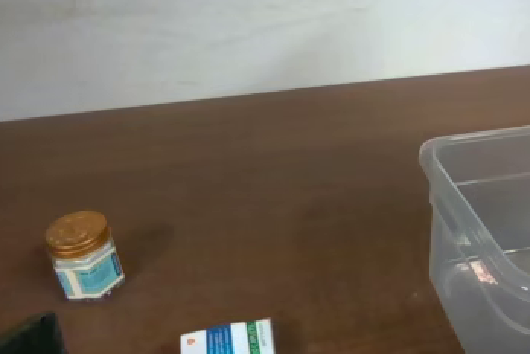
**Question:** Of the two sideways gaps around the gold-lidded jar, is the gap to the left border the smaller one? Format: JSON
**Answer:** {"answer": "yes"}

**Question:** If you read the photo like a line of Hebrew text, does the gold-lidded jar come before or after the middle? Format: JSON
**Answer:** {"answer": "after"}

